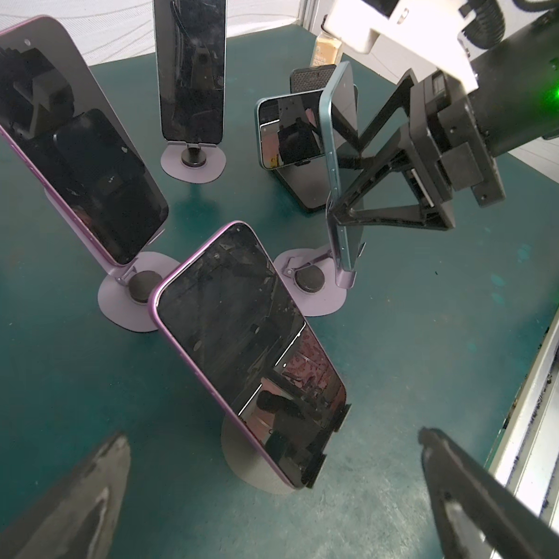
Operator: Answer true or false: the light-blue phone at (336, 160) is to the left of the purple phone at (248, 350). Return JSON.
Robot: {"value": "false"}
Operator: If the purple phone at (248, 350) were mistakenly moved to exactly where the light-blue phone at (336, 160) is, would it shift to the right or left? Return JSON.
Robot: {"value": "right"}
